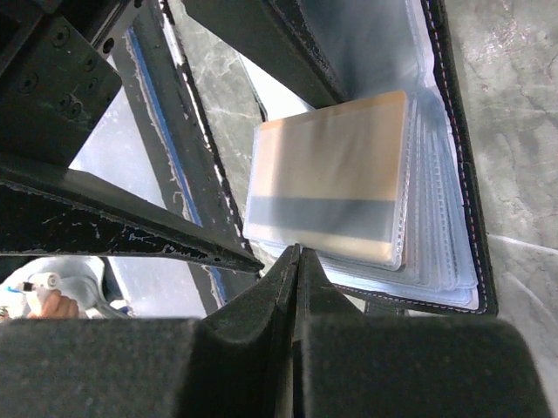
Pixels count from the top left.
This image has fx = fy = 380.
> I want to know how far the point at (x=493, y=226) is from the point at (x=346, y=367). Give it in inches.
Straight line: 4.3 inches.
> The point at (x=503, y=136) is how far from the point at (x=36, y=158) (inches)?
approx 5.7 inches
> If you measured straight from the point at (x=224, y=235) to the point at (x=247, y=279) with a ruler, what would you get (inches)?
1.4 inches or so.
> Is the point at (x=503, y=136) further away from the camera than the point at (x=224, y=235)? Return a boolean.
false
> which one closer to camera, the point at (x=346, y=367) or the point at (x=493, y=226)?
Should be the point at (x=346, y=367).
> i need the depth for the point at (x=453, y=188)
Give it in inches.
Close to 4.6 inches.
